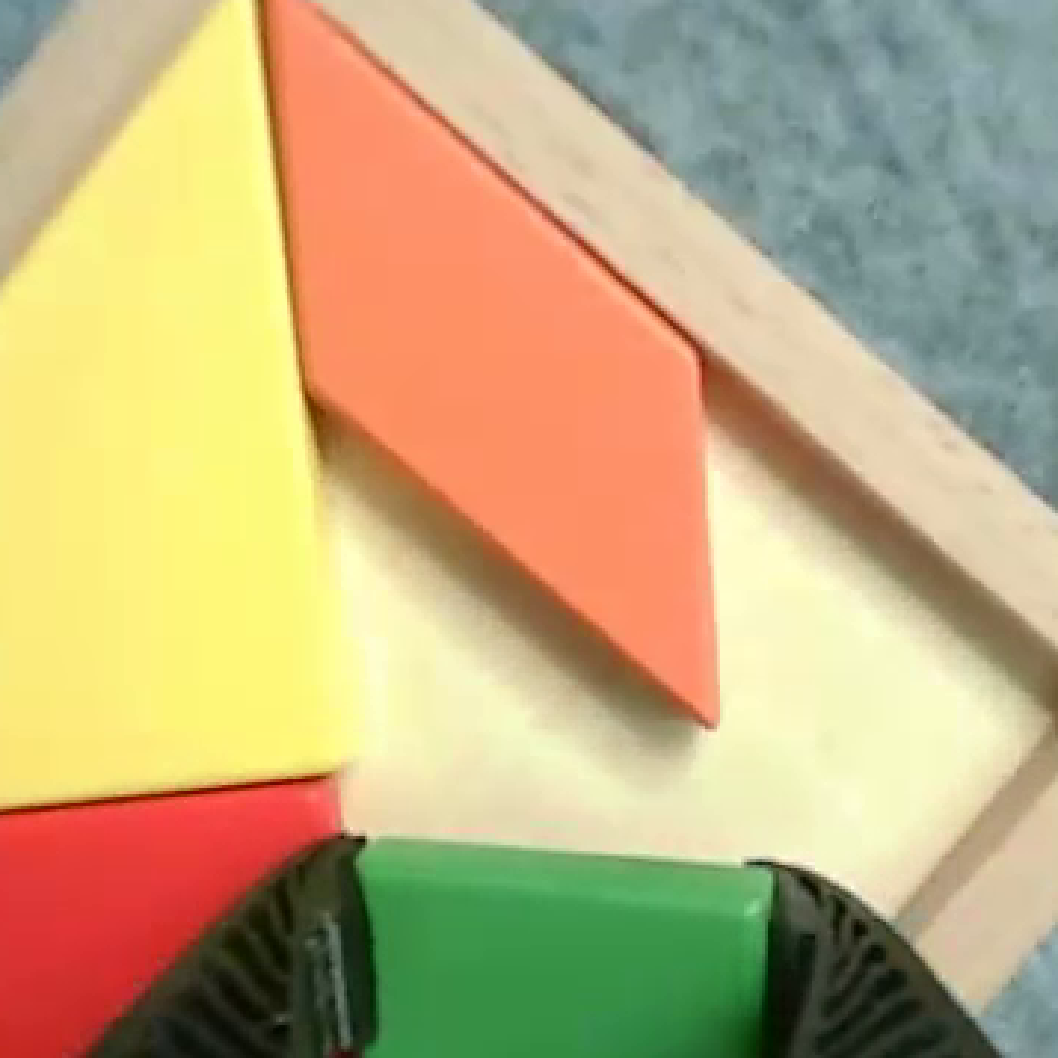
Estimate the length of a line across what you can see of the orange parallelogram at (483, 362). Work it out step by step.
Actual size ≈ 2.5 cm
Edges: (396, 461), (585, 248)
Size in the image = √((585 - 396)² + (461 - 248)²) = 285 px
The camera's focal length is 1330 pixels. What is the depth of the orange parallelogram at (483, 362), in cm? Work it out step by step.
Distance from the camera = focal length · actual size / size in the image = 1330 · 2.5 / 285 = 11.7 cm
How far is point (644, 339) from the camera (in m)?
0.12
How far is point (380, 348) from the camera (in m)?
0.12
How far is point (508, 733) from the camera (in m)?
0.13
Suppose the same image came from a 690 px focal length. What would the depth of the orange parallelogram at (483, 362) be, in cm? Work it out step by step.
Distance from the camera = focal length · actual size / size in the image = 690 · 2.5 / 285 = 6.1 cm
